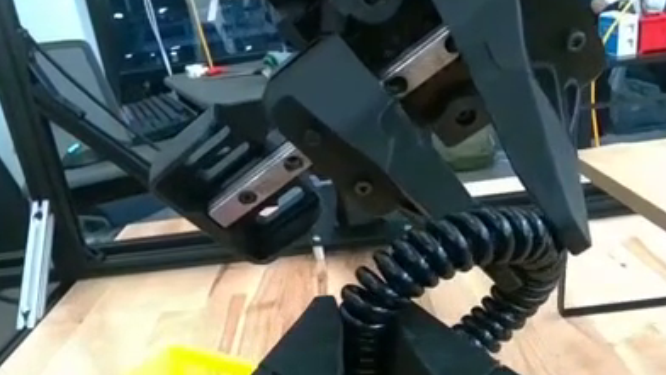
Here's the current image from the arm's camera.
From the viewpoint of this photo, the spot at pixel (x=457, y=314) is 0.498 m away.
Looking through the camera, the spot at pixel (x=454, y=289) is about 0.541 m away.
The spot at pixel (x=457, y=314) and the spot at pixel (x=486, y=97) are 0.410 m apart.
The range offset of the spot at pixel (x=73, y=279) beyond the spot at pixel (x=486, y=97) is 0.565 m.
